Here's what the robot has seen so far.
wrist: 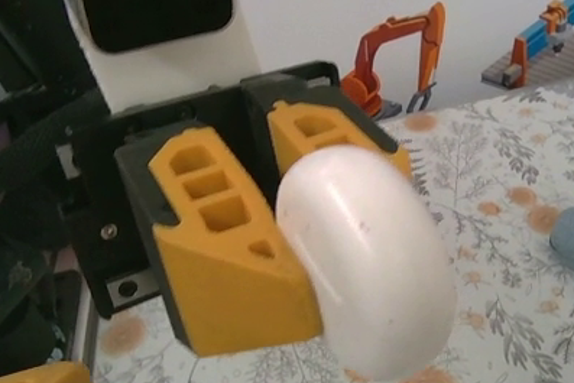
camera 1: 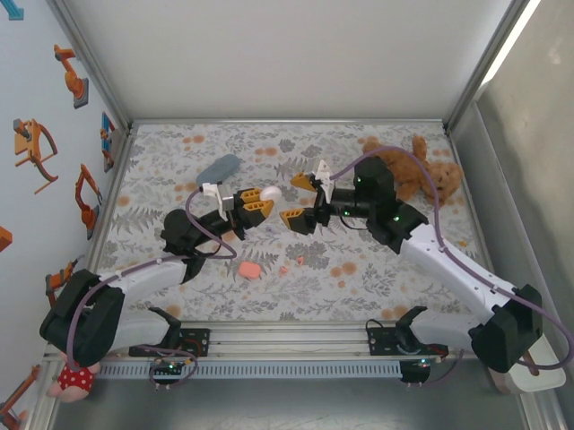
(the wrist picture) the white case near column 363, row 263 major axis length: 4.7 cm
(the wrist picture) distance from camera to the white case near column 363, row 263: 10.0 cm
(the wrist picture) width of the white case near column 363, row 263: 2.8 cm
